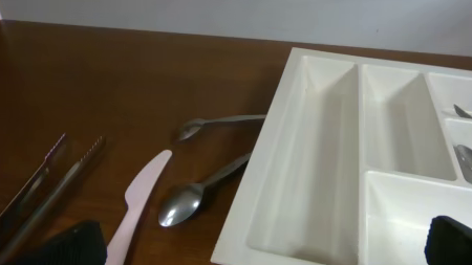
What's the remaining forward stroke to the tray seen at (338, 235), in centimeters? That'd be 14.1 centimeters.
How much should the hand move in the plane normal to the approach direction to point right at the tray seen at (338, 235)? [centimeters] You'd move 5.9 centimeters to the right and 14.3 centimeters down.
